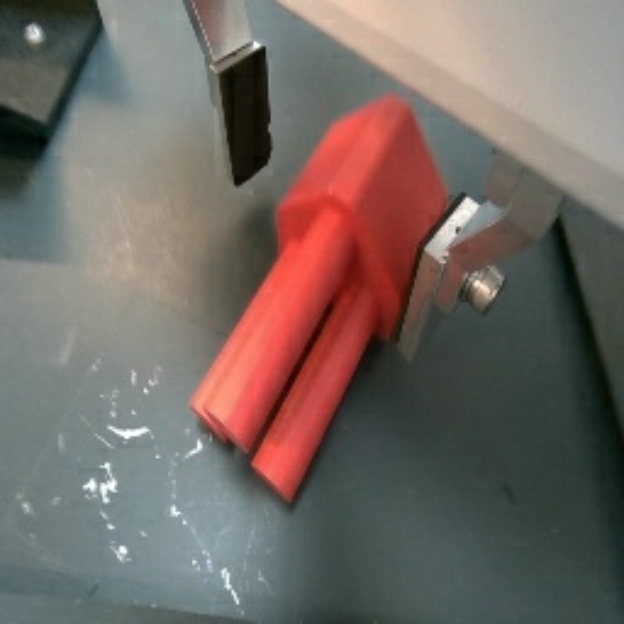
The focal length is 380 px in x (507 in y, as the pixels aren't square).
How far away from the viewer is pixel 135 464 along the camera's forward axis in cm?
13.1

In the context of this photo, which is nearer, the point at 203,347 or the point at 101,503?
the point at 101,503

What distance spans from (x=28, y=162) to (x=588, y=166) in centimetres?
22.1

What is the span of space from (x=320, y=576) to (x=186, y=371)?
72 mm

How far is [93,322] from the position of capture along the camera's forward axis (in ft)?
0.496

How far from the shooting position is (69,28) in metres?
0.214

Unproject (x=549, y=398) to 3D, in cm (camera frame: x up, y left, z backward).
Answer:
(-2.5, -9.5, -14.7)

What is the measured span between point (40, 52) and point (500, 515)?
27.4 centimetres

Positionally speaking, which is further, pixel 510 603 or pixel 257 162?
pixel 257 162

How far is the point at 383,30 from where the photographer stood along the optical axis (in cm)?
7.3

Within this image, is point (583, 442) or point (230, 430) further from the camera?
point (583, 442)

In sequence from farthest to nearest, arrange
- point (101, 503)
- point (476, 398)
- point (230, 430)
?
point (476, 398) → point (101, 503) → point (230, 430)

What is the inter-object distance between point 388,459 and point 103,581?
9.7 centimetres

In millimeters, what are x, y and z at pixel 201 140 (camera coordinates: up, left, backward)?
(66, 53, -195)

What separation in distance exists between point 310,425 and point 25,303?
0.124 meters

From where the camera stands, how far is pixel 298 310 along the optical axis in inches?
4.39

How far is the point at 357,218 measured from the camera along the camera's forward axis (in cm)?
11.7

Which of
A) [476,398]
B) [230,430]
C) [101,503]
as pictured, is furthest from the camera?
[476,398]

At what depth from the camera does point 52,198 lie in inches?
6.90

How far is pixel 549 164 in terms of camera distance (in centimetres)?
6.4

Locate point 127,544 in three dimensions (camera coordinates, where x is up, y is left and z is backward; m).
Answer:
(-0.056, 0.057, -0.121)

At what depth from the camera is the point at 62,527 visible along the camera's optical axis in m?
0.122

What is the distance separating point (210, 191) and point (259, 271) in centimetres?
4.3
